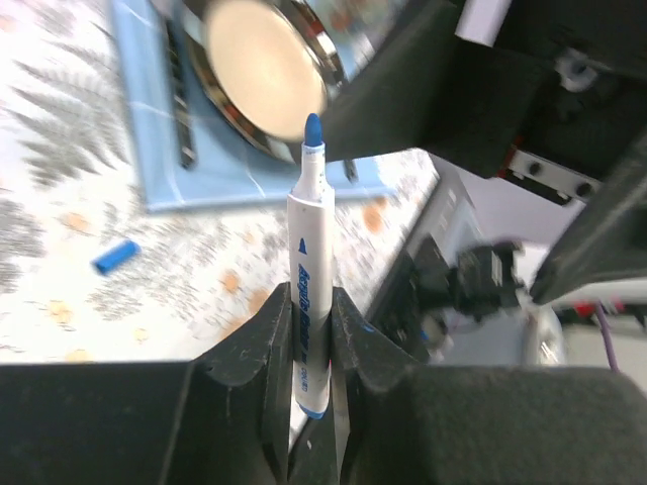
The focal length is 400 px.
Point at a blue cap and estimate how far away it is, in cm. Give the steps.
Location: (126, 250)
Opposite edges: (97, 269), (136, 243)
Span in the image = √((136 - 97)² + (269 - 243)²) = 47 px
Actual span ≈ 3.2 cm
Depth = focal length × actual span / span in the image = 400 × 3.2 / 47 = 27.2 cm
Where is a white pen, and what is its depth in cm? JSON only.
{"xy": [310, 201], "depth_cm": 9.8}
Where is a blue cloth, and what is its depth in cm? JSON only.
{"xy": [233, 176], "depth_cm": 37.1}
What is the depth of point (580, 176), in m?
0.154
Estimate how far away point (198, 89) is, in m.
0.359
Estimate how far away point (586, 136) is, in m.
0.155
